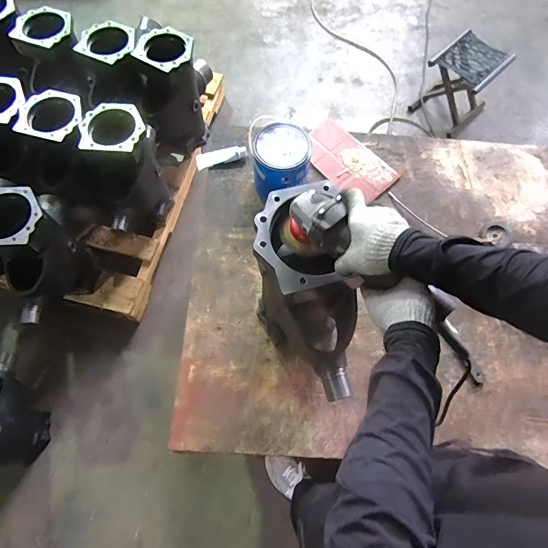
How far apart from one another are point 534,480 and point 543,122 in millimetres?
2049

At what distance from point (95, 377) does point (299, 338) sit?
38.64 inches

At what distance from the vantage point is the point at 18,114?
3.708 feet

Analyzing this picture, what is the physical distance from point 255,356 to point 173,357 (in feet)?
1.904

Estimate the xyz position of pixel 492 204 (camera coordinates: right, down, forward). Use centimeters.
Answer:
(63.7, -20.3, 110.2)

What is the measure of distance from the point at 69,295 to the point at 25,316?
24.6 cm

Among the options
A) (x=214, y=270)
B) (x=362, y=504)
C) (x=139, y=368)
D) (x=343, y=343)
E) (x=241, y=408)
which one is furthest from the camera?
(x=139, y=368)

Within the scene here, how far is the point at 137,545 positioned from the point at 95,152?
1.215 m

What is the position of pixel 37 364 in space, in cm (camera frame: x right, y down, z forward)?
(-79.9, 30.5, 127.7)

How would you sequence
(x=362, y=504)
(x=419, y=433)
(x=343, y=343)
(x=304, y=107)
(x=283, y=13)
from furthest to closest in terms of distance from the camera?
(x=283, y=13), (x=304, y=107), (x=343, y=343), (x=419, y=433), (x=362, y=504)

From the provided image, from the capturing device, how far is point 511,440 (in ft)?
2.816

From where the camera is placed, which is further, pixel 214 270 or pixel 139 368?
pixel 139 368

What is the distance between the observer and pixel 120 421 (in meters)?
1.320

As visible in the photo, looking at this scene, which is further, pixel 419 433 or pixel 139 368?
pixel 139 368

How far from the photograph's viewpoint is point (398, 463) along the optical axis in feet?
1.108

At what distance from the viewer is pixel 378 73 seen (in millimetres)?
2004

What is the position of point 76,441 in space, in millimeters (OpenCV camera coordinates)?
(-668, 565, 1278)

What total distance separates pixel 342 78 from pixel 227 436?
1874 millimetres

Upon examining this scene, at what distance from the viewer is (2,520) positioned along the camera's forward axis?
1177mm

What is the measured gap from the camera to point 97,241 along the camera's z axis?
1409 millimetres

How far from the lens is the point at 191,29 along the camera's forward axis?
2114 mm

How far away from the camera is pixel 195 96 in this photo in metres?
1.444

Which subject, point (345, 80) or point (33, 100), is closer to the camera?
point (33, 100)
